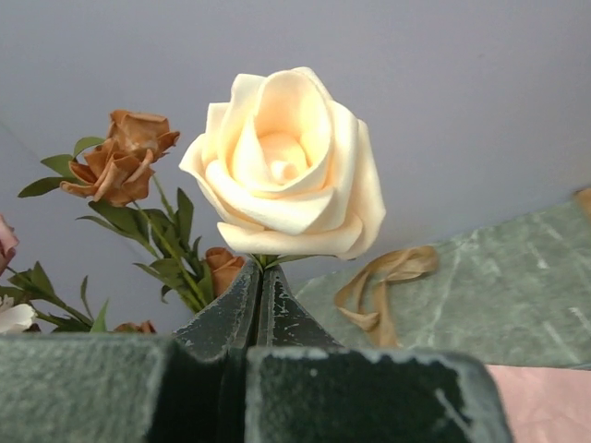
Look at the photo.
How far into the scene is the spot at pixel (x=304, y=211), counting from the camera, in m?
Roughly 0.097 m.

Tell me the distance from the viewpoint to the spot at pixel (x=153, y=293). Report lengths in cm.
The depth is 59.4 cm.

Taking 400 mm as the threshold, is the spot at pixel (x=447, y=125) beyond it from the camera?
Yep

